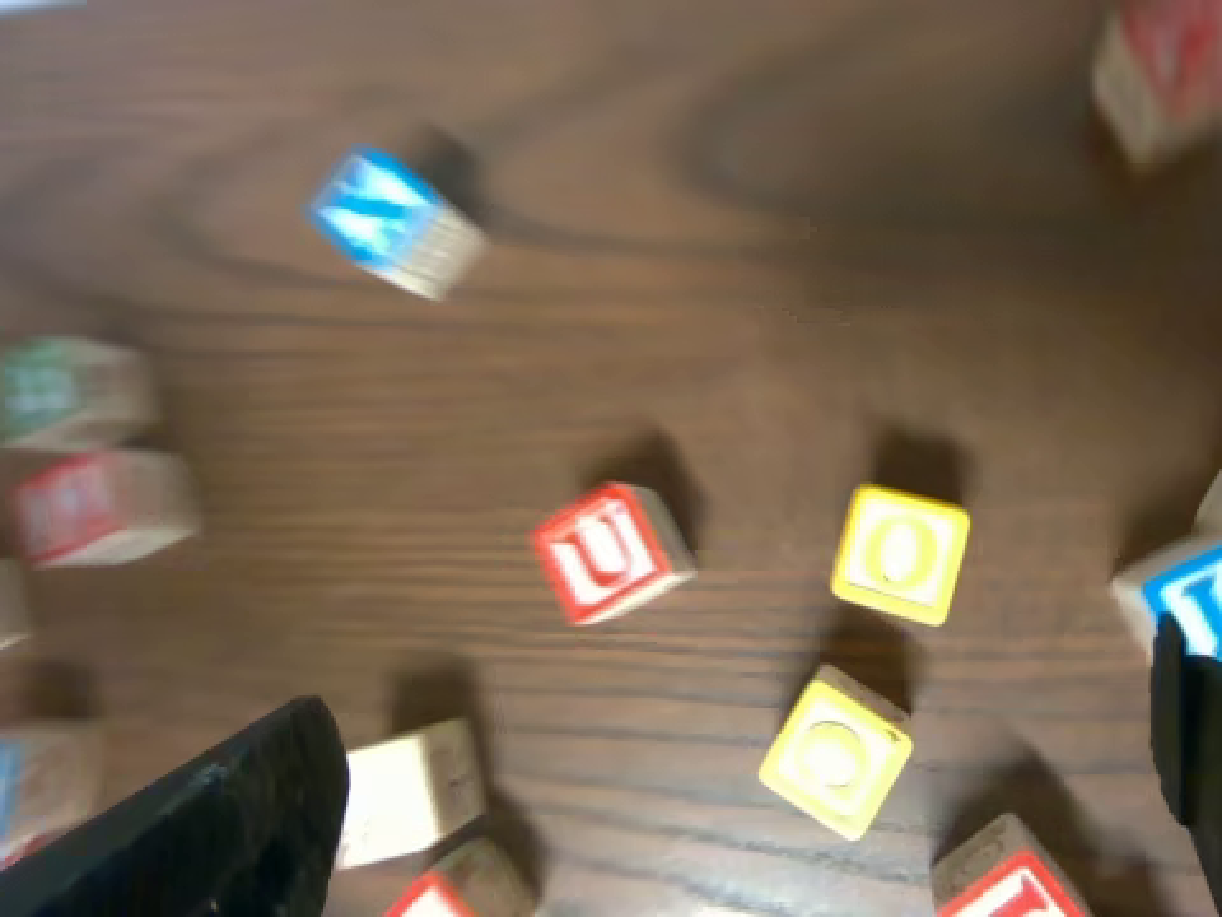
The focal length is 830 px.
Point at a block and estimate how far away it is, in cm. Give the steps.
Position in the image: (617, 559)
Opposite edges: (583, 499), (639, 605)
Span in pixels = sqrt((639 - 583)^2 + (605 - 499)^2) = 120 px
Physical span: about 3.3 cm
Distance from the camera = focal length * physical span / span in pixels = 830 * 3.3 / 120 = 22.8 cm
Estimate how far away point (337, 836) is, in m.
0.088
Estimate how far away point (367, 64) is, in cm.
30.0
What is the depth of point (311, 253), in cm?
29.5
